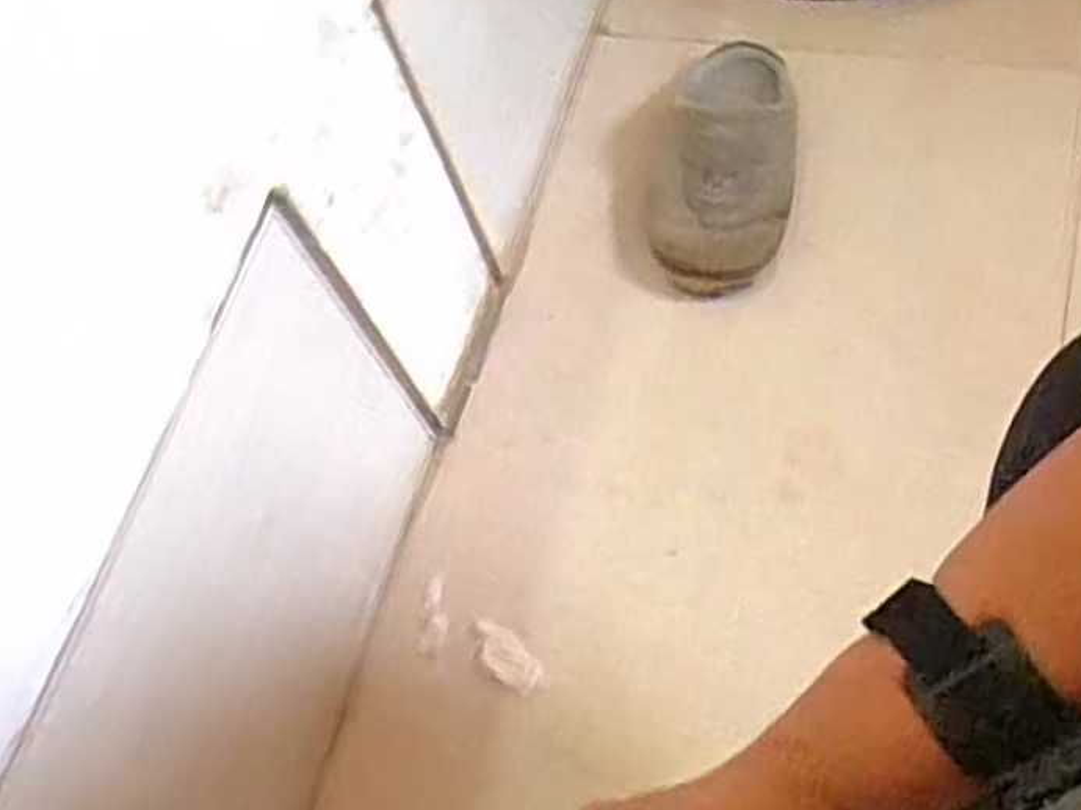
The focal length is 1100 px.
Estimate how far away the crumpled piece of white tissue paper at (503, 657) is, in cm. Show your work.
Edges: (472, 624), (538, 689)
Physical span across the line of sight ≈ 6.9 cm
Span in the image = sqrt((538 - 472)^2 + (689 - 624)^2) = 93 px
Distance = focal length * physical span / span in the image = 1100 * 6.9 / 93 = 81.6 cm
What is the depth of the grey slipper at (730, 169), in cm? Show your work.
Edges: (738, 40), (706, 297)
Physical span across the line of sight ≈ 22.4 cm
Span in the image = sqrt((738 - 706)^2 + (297 - 40)^2) = 259 px
Distance = focal length * physical span / span in the image = 1100 * 22.4 / 259 = 95.1 cm
